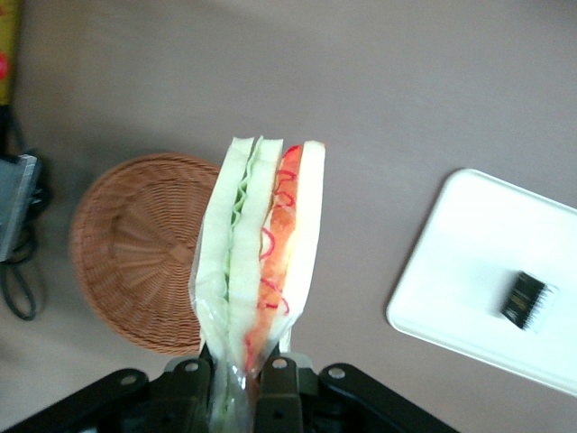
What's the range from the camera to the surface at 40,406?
23.8 inches.

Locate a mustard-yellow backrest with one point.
I don't see any mustard-yellow backrest in this image.

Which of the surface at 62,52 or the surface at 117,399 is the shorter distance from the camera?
The surface at 117,399.

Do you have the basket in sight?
Yep.

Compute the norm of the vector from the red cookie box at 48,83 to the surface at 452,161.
The camera can't see the red cookie box from here.

